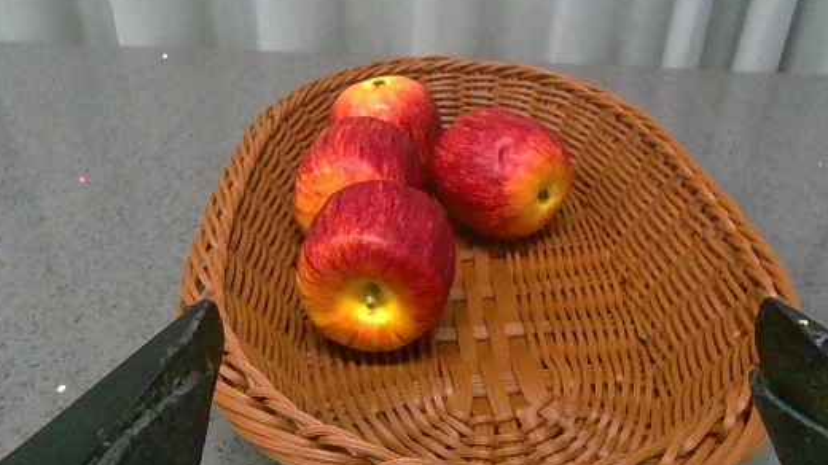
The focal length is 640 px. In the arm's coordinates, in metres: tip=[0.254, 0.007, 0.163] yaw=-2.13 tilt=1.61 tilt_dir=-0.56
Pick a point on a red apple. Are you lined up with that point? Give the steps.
Red apple: pixel (355, 150)
Going straight down, the gripper lands: below the picture
Error right in the picture ≈ -0.037 m
Error up in the picture ≈ 0.199 m
Picture right, in the arm's axes = (cos(yaw), sin(yaw)) = (cos(-2.13), sin(-2.13)) = (-0.531, -0.848)
Picture up, in the arm's axes = (-sin(yaw), cos(yaw)) = (0.848, -0.531)
Move = error right × picture right + error up × picture up = -0.037 × (-0.531, -0.848) + 0.199 × (0.848, -0.531) = (0.188, -0.074) m
New position = tip + move = (0.254, 0.007) + (0.188, -0.074) = (0.442, -0.067) m
Distance to move = √(0.188² + (-0.074)²) = 0.202 m
Lined up (within 0.02 m)? 0.202 ≥ 0.02, so no
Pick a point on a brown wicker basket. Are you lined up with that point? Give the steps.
Brown wicker basket: pixel (572, 402)
Going straight down, the gripper lands: below the picture
Error right in the picture ≈ 0.058 m
Error up in the picture ≈ 0.105 m
Picture right, in the arm's axes = (cos(yaw), sin(yaw)) = (cos(-2.13), sin(-2.13)) = (-0.531, -0.848)
Picture up, in the arm's axes = (-sin(yaw), cos(yaw)) = (0.848, -0.531)
Move = error right × picture right + error up × picture up = 0.058 × (-0.531, -0.848) + 0.105 × (0.848, -0.531) = (0.058, -0.105) m
New position = tip + move = (0.254, 0.007) + (0.058, -0.105) = (0.312, -0.098) m
Distance to move = √(0.058² + (-0.105)²) = 0.120 m
Lined up (within 0.02 m)? 0.120 ≥ 0.02, so no
